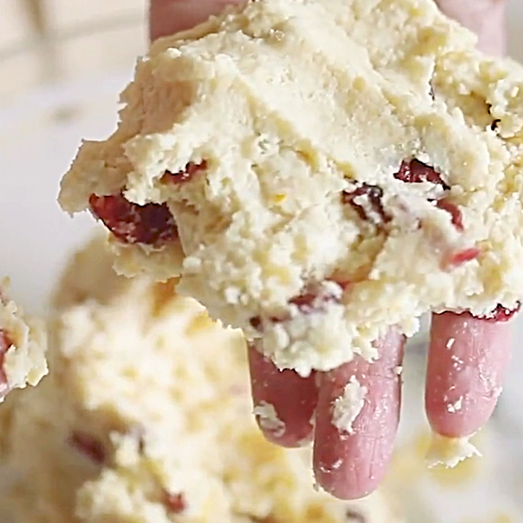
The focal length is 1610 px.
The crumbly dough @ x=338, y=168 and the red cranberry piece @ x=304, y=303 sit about 30 millimetres from each other.
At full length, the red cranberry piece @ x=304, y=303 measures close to 20 millimetres.
